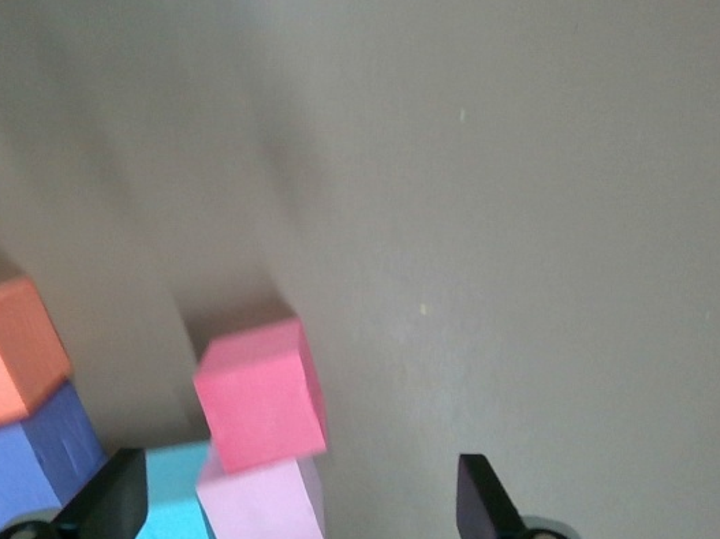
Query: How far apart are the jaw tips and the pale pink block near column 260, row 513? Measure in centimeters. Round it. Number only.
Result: 14
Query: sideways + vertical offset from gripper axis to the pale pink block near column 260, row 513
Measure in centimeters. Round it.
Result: left: 3, down: 8
